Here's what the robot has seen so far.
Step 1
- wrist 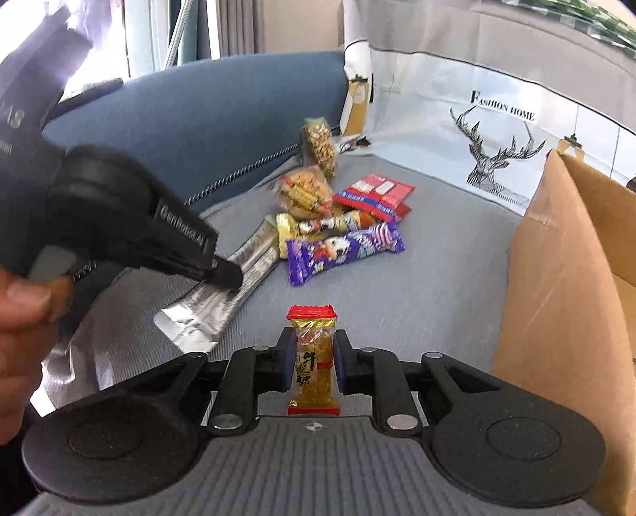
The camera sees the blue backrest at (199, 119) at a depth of 26.1 cm.
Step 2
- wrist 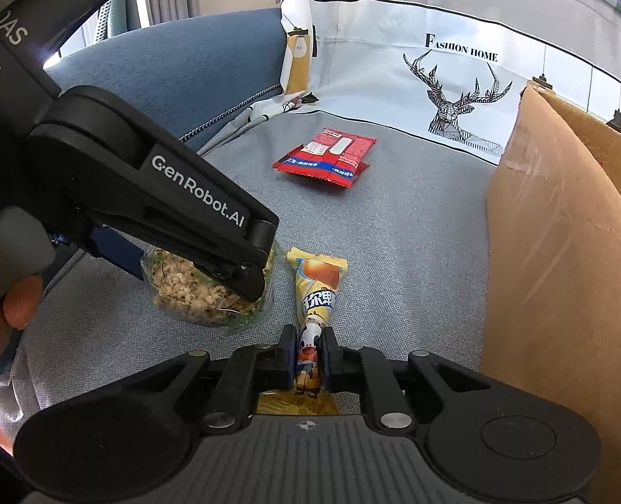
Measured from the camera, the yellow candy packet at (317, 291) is 15.9 cm away.
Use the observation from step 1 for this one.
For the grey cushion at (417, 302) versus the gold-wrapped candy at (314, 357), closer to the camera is the gold-wrapped candy.
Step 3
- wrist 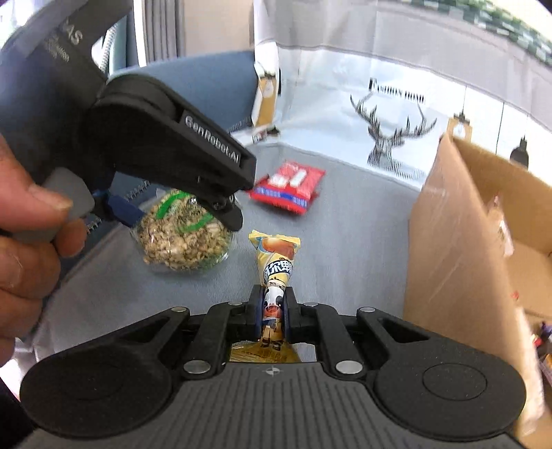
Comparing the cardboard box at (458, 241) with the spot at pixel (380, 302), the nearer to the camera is the cardboard box at (458, 241).
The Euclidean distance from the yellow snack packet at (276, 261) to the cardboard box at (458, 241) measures 12.7 cm.
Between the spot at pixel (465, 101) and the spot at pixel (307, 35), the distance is 38.0 cm.
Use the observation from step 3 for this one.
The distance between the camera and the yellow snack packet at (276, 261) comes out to 15.2 cm.
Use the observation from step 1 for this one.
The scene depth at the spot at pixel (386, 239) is 27.7 cm.
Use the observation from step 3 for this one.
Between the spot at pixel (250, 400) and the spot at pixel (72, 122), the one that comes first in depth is the spot at pixel (250, 400).
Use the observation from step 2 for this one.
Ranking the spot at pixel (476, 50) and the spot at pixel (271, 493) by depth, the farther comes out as the spot at pixel (476, 50).
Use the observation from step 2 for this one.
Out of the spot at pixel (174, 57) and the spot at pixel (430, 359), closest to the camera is the spot at pixel (430, 359).
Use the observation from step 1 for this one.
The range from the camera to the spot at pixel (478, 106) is 43.6 cm.
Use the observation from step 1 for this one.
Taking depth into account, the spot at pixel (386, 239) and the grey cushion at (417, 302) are 7.0 cm apart.
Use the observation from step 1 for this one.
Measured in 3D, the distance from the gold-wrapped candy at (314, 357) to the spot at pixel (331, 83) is 46.6 cm.
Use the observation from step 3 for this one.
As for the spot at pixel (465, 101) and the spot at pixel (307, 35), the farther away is the spot at pixel (307, 35).
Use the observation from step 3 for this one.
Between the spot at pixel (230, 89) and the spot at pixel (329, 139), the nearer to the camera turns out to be the spot at pixel (230, 89).
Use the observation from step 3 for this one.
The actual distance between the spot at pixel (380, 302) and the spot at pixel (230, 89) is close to 40.3 cm.
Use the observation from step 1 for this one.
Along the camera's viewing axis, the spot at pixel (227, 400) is 6.5 cm out.
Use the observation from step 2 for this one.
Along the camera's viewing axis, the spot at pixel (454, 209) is 26.0 cm out.
